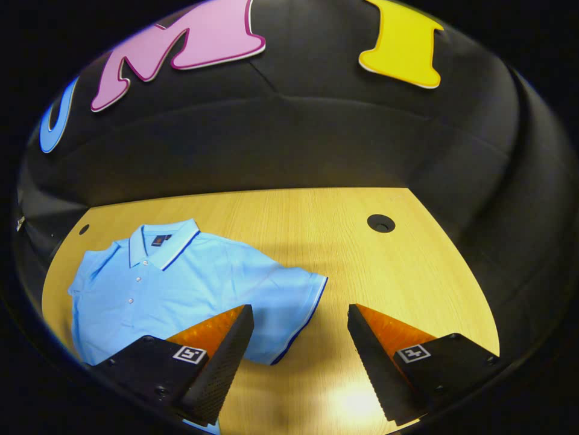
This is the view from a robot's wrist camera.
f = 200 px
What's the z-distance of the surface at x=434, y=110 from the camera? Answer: 23.8 centimeters.
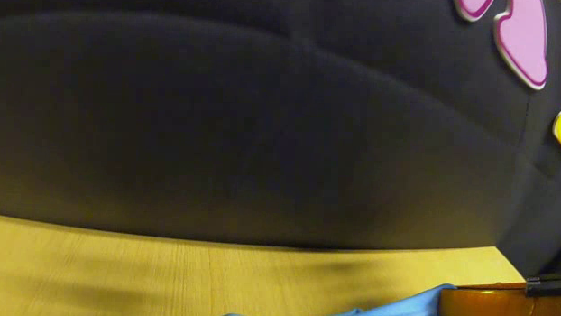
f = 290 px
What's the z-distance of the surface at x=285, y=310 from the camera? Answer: 24.8 centimeters.
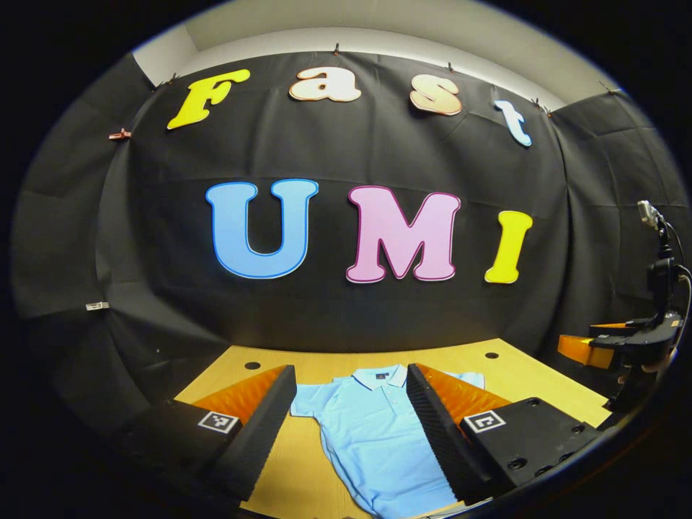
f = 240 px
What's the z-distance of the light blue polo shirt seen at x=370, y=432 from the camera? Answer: 35.0 centimeters.
